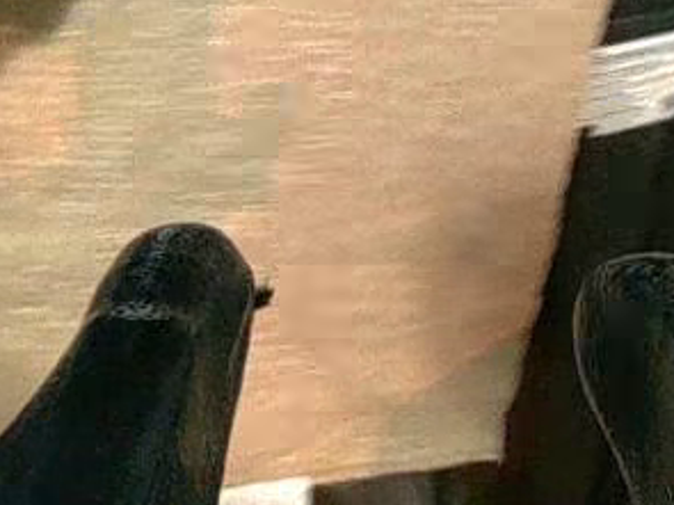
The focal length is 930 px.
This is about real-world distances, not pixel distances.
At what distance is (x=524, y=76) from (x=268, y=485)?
0.887ft

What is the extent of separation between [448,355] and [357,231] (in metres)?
0.096

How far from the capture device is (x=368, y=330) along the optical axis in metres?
0.452

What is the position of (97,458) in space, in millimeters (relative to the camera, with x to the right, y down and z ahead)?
(-17, 14, 65)

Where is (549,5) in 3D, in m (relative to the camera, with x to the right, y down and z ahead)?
(0.084, -0.098, 0.362)

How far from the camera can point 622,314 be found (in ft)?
0.305

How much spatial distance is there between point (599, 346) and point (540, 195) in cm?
32.4

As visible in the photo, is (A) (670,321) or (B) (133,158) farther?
(B) (133,158)

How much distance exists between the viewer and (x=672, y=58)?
38.6cm

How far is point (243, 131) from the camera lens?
1.229 feet

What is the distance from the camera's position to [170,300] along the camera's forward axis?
0.271 ft

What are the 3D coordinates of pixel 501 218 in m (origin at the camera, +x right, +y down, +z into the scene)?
(0.075, -0.016, 0.420)

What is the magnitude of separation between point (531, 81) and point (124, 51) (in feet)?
0.536

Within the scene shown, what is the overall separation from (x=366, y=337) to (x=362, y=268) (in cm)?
4.4

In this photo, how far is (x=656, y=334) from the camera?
0.083 metres

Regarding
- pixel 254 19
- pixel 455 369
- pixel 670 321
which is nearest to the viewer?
pixel 670 321

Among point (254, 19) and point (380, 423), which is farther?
point (380, 423)

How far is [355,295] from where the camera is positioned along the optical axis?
17.18 inches

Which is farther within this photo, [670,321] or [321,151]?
[321,151]

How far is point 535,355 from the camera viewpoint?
484 mm

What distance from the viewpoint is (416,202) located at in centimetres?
40.6

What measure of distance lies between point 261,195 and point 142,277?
1.016 ft

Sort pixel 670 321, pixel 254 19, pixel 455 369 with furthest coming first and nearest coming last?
pixel 455 369 → pixel 254 19 → pixel 670 321
